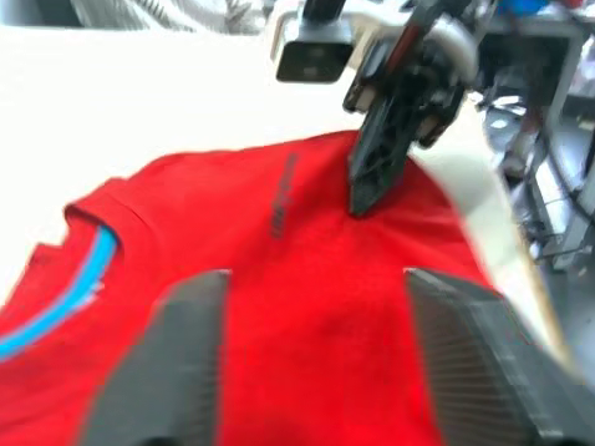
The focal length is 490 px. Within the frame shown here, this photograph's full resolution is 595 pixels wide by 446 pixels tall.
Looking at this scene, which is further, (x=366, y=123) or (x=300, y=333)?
(x=366, y=123)

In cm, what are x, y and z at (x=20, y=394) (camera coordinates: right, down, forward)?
(-9.3, 5.8, 15.5)

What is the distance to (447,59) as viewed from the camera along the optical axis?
254mm

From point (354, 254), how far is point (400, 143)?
7.0cm

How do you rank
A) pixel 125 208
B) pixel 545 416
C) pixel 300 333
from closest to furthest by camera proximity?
1. pixel 545 416
2. pixel 300 333
3. pixel 125 208

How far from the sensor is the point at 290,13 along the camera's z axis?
26.1 centimetres

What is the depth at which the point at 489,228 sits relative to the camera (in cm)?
27.7

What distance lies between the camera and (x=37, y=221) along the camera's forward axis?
28.0cm

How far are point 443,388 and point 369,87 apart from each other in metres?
0.203

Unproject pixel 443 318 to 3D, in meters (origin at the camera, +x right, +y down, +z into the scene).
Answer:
(0.024, 0.016, 0.082)

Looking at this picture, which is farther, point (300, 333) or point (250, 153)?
point (250, 153)

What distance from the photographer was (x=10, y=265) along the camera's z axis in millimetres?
242

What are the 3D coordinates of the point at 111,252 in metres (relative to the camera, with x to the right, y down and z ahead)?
(-0.090, 0.014, 0.230)

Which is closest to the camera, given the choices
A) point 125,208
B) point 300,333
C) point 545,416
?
point 545,416

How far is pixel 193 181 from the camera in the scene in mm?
284

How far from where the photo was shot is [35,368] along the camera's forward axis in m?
0.164

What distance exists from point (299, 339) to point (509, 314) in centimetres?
11.7

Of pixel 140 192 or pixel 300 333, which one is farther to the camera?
pixel 140 192

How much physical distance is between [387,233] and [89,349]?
0.150 meters

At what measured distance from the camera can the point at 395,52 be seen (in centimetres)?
24.7

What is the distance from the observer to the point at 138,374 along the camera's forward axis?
0.200 feet

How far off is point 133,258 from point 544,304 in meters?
0.188

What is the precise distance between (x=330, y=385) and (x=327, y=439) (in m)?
0.020
